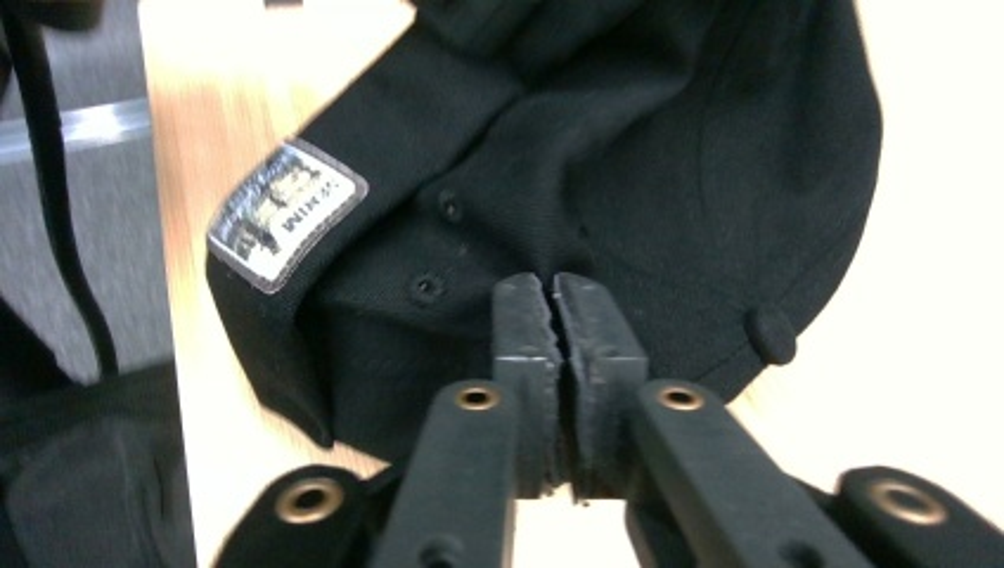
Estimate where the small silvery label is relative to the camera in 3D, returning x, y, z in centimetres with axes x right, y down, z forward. -4.5, -2.1, 11.7
